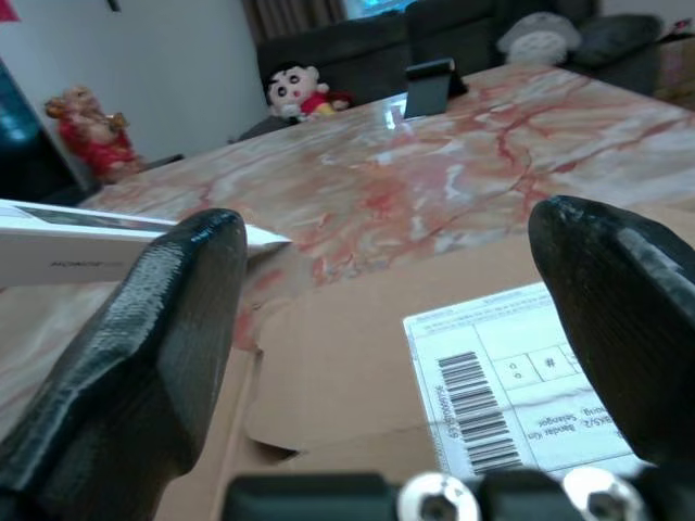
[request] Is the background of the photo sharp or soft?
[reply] The background looks soft and slightly blurry.
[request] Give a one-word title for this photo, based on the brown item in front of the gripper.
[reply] Package
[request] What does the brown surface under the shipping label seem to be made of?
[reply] Cardboard
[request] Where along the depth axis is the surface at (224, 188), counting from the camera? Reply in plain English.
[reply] The camera sees the surface at (224, 188) at a depth of 61.0 cm.
